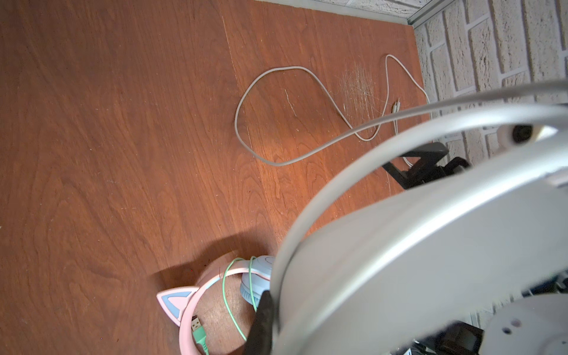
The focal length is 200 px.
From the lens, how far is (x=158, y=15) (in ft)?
0.98

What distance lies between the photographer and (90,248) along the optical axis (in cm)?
25.3

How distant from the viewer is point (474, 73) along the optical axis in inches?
21.50

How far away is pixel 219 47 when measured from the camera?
13.35 inches

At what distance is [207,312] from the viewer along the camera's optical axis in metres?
0.31

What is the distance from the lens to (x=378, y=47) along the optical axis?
0.53 meters

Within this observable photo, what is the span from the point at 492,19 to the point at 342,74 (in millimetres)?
408

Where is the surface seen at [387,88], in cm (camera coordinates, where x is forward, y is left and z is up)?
(53.5, -28.8, 23.4)

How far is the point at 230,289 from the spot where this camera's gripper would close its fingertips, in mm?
271

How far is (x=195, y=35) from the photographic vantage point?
0.32 m

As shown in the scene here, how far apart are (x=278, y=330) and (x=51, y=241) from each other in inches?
12.43

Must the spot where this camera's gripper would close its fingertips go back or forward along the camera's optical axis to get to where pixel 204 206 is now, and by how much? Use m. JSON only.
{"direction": "forward", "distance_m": 0.222}

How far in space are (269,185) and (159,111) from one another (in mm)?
202

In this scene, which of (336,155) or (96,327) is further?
(336,155)

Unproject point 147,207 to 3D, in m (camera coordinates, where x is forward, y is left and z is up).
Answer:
(0.282, 0.186, -0.033)

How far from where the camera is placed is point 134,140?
0.28 meters

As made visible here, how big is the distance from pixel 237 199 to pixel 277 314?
268 mm

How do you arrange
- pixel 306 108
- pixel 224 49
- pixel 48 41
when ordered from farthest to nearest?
1. pixel 306 108
2. pixel 224 49
3. pixel 48 41

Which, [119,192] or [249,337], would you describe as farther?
[119,192]

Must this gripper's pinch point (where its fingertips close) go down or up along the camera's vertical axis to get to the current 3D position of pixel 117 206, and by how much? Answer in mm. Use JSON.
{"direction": "up", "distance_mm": 22}

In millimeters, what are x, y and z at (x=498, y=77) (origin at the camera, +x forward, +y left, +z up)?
(507, -555, 250)

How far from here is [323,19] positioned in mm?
446

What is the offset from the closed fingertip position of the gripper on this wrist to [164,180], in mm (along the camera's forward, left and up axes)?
(198, 168, 54)

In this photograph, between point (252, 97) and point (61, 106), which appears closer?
point (61, 106)

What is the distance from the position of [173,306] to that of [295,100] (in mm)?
379

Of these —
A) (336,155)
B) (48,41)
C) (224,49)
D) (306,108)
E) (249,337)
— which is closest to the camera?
(249,337)

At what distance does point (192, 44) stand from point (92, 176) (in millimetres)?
231
